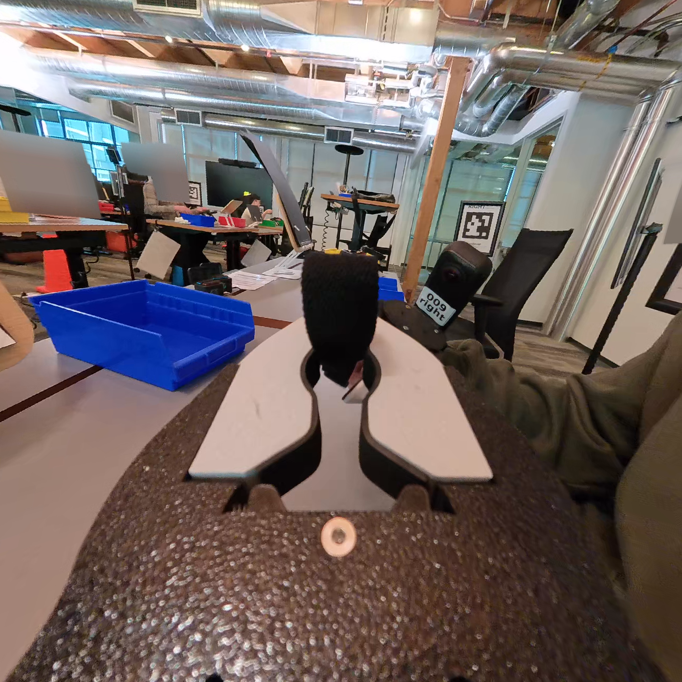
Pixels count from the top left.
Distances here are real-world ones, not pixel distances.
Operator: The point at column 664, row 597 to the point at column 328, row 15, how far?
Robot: 417 cm
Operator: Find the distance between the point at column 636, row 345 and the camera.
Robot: It's about 253 cm away.
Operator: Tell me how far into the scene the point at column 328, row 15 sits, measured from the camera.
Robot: Roughly 274 cm.
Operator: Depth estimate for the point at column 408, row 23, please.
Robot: 269 cm from the camera.
